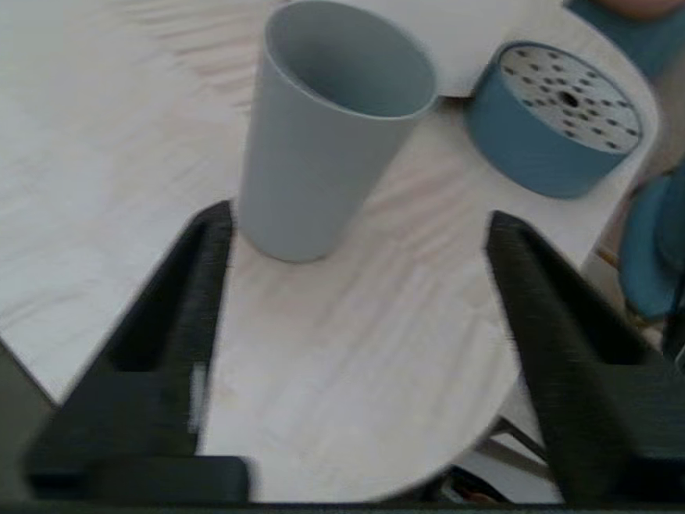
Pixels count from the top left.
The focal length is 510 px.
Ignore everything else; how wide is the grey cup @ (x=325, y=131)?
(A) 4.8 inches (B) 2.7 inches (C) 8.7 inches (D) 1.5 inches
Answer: (B) 2.7 inches
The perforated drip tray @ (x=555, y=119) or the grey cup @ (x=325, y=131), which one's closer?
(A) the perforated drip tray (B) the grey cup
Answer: (B) the grey cup
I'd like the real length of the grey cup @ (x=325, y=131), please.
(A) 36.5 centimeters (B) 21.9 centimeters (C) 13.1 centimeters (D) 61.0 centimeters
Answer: (C) 13.1 centimeters
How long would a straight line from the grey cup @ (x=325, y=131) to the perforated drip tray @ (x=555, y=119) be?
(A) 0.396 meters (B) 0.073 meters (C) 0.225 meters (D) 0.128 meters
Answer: (C) 0.225 meters
